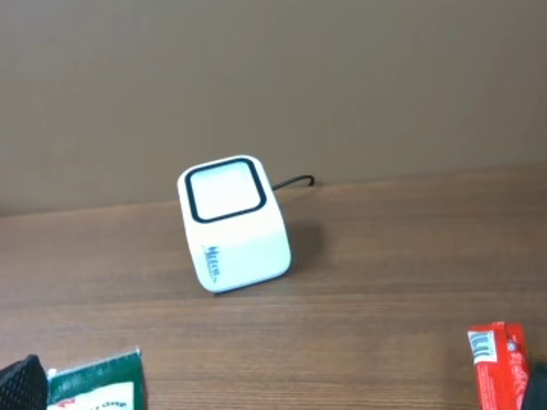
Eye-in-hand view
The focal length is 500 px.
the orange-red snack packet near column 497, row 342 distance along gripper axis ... 16.4 centimetres.
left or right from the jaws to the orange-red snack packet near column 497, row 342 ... Right.
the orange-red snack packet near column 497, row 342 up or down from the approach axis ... Down.
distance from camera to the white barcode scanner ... 46.7 centimetres.
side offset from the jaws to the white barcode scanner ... Left by 5.3 centimetres.
